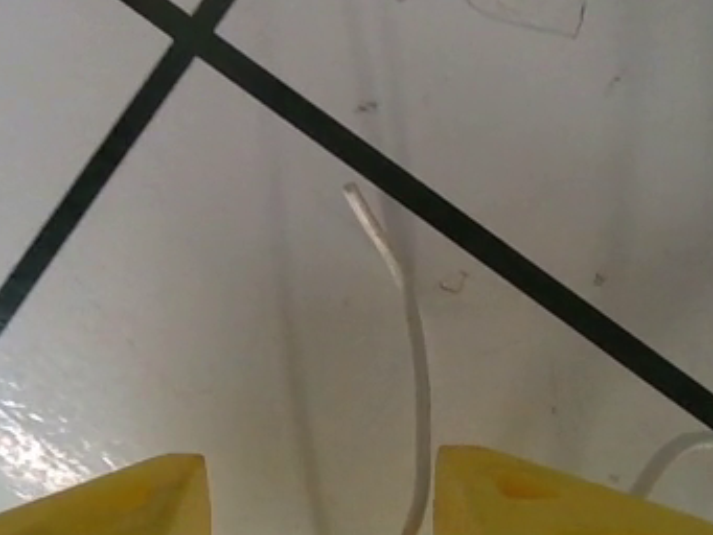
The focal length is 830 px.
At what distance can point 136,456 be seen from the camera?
116 millimetres

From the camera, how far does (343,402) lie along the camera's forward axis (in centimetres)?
11.5

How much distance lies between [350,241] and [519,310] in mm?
24

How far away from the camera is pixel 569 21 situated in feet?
0.355

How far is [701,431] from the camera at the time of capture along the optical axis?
115mm

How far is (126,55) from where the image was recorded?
4.29 inches

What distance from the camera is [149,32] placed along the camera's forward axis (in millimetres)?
109

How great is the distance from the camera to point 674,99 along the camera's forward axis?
110mm

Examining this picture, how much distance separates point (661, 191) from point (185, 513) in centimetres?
7.2

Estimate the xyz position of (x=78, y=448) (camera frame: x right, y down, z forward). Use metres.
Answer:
(-0.039, 0.025, 0.116)

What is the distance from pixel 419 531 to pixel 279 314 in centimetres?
3.5

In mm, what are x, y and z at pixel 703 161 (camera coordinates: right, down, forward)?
(45, -14, 111)

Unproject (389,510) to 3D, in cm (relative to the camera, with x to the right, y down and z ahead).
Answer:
(0.4, 3.3, 11.6)

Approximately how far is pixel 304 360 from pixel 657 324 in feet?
0.155

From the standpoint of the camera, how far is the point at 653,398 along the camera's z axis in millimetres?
114

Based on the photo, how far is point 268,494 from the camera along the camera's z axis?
0.116 m

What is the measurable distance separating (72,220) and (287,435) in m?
0.042

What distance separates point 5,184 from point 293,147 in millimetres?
41
